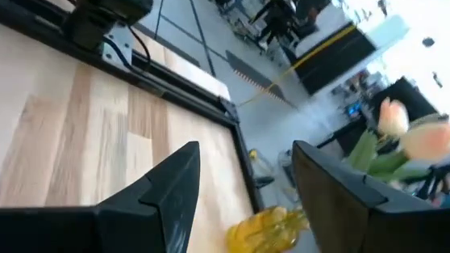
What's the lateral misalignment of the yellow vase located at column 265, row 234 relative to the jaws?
Just about 5.3 centimetres right.
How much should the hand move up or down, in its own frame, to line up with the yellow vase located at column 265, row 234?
It's 25.1 centimetres down in the gripper's frame.
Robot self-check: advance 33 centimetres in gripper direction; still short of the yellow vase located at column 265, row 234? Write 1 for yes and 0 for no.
0
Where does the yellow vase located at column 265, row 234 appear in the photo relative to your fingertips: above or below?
The yellow vase located at column 265, row 234 appears below the fingertips in the photo.
